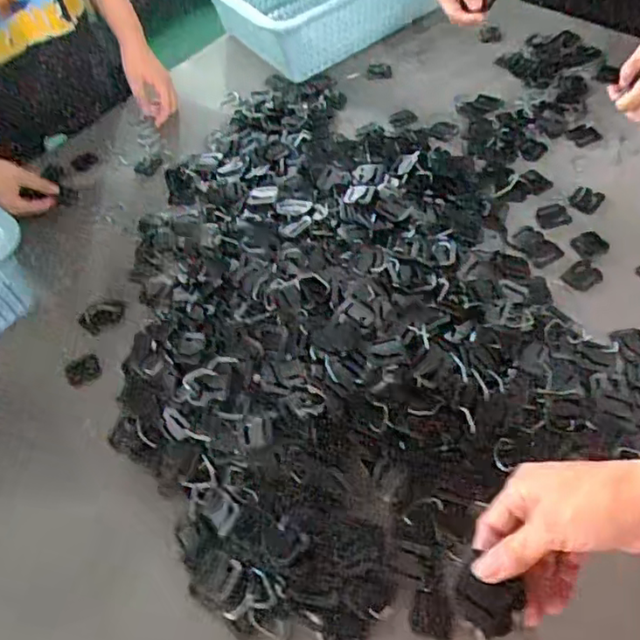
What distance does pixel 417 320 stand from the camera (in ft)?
2.06

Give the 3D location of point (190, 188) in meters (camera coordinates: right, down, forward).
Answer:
(-0.185, -0.188, 0.853)

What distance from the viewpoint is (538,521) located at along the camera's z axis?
333 mm

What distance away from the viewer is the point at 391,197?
0.74 meters

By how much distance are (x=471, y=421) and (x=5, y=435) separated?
1.671 ft

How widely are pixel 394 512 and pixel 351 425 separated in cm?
9.3

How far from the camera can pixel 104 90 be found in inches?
35.59

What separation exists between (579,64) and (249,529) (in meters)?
0.83

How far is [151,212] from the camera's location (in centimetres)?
85.0

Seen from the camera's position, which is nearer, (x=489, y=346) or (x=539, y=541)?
(x=539, y=541)

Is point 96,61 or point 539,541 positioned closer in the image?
point 539,541

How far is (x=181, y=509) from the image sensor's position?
1.899 feet

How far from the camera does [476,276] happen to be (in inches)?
26.39

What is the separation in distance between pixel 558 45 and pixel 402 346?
648mm

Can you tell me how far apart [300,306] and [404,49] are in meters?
0.59

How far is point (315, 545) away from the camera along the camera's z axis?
55.3 centimetres

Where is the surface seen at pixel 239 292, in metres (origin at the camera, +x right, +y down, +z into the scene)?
(-0.092, -0.031, 0.680)

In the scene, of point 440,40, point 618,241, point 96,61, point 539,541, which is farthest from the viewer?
point 440,40

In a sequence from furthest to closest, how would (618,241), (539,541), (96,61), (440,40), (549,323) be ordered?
(440,40) → (96,61) → (618,241) → (549,323) → (539,541)

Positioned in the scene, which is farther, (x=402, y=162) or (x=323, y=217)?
(x=402, y=162)

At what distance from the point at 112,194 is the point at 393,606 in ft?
2.23

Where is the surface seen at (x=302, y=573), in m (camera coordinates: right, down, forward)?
(-0.015, 0.229, 0.541)

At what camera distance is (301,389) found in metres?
0.62
